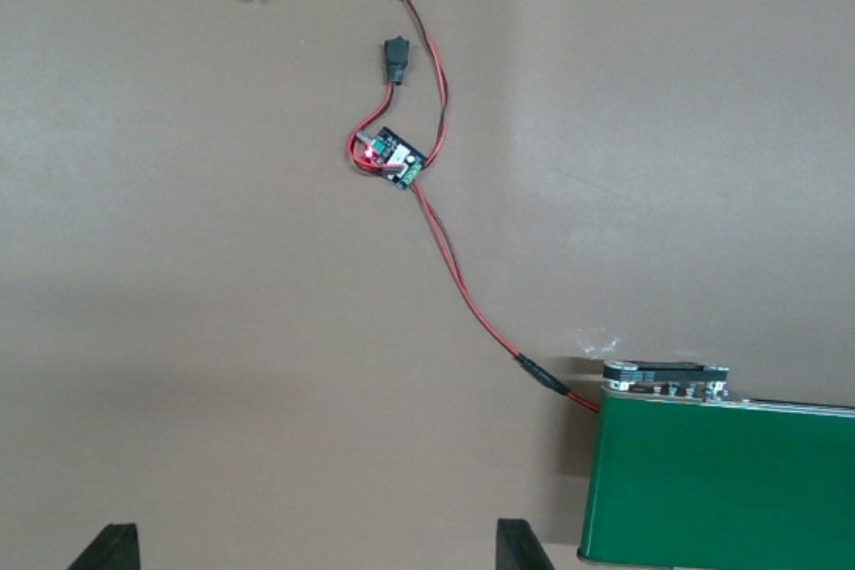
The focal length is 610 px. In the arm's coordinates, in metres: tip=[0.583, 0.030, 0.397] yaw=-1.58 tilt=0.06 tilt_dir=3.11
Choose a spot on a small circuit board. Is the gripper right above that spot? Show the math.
Small circuit board: pixel (388, 150)
Where the gripper would land: (349, 309)
Offset right in the picture: about 0.038 m
Offset up in the picture: about 0.143 m
Picture right, in the arm's axes = (cos(yaw), sin(yaw)) = (cos(-1.58), sin(-1.58)) = (-0.009, -1.000)
Picture up, in the arm's axes = (-sin(yaw), cos(yaw)) = (1.000, -0.009)
Move = offset right * picture right + offset up * picture up = 0.038 * (-0.009, -1.000) + 0.143 * (1.000, -0.009) = (0.143, -0.039) m
Goal = tip + move = (0.583, 0.030) + (0.143, -0.039) = (0.726, -0.009) m
Length of the move = sqrt(0.143^2 + (-0.039)^2) = 0.148 m
Lined up (within 0.02 m)? 0.148 >= 0.02, so no
